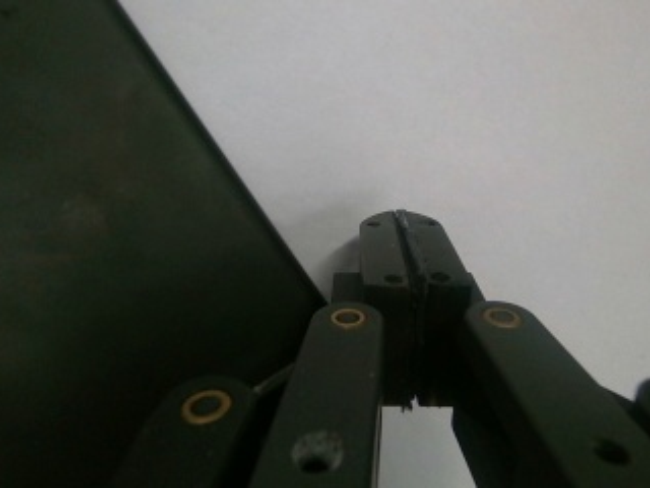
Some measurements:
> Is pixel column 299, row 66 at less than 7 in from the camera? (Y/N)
Y
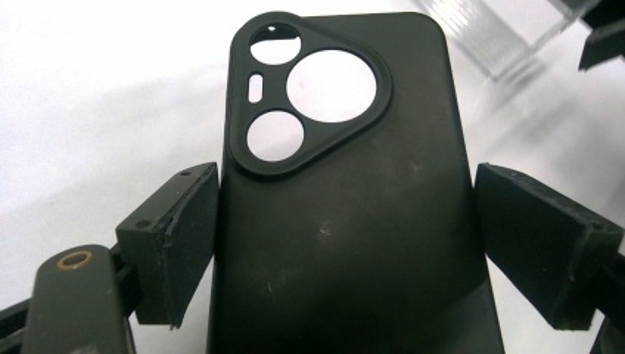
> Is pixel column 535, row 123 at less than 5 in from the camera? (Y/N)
N
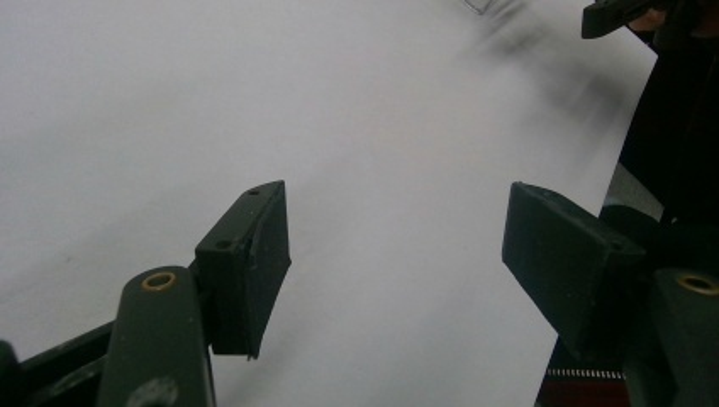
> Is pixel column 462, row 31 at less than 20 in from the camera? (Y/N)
Y
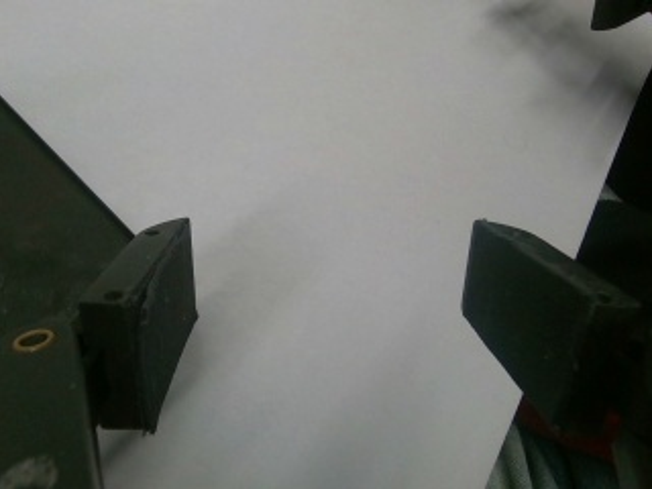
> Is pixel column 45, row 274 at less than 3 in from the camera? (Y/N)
N
